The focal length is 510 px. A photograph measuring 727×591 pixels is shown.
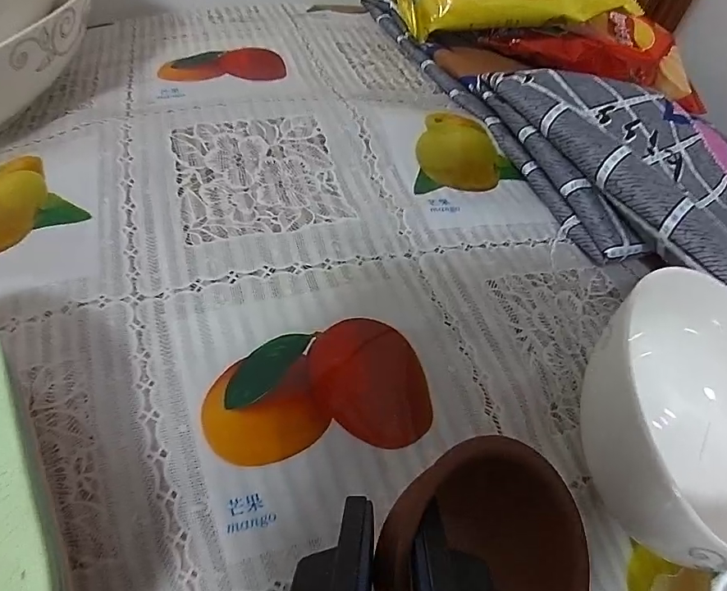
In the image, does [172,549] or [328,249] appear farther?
[328,249]

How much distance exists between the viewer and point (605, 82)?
30.1cm

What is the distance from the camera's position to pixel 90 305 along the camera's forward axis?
17.8 cm

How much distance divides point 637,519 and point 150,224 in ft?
0.728

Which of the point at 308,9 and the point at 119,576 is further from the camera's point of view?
the point at 308,9

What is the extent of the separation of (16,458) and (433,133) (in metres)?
0.256

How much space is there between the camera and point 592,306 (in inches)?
9.03

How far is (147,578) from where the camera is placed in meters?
0.127

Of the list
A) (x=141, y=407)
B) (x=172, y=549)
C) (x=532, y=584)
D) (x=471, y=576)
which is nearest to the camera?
(x=471, y=576)

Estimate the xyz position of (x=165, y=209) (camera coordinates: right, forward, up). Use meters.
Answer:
(-0.088, 0.213, 0.041)

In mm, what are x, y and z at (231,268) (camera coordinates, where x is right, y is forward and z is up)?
(-53, 201, 12)

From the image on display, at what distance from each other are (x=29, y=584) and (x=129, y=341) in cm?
9.4

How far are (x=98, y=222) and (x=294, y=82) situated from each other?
15.6cm

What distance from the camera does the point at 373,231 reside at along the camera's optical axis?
0.754ft

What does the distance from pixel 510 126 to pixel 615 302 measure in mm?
119

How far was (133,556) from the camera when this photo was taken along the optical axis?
130 millimetres

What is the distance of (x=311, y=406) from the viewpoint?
0.172m

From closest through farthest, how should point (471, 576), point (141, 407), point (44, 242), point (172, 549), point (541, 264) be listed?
1. point (471, 576)
2. point (172, 549)
3. point (141, 407)
4. point (44, 242)
5. point (541, 264)

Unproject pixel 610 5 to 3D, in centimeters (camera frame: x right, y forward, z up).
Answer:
(17.8, 30.3, 22.9)

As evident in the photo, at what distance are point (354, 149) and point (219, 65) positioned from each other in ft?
0.400

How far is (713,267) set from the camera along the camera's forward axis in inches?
7.61

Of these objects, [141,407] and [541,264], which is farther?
[541,264]

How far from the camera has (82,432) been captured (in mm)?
149
